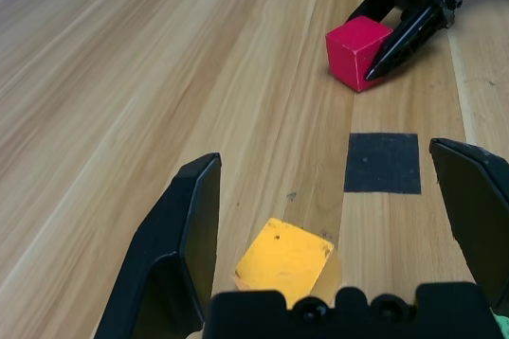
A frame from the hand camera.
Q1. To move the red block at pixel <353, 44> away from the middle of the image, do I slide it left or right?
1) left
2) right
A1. 2)

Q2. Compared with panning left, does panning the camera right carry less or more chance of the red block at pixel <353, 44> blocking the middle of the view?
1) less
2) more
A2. 2)

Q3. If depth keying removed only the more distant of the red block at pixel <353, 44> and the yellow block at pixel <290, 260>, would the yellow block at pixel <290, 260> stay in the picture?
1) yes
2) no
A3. 1)

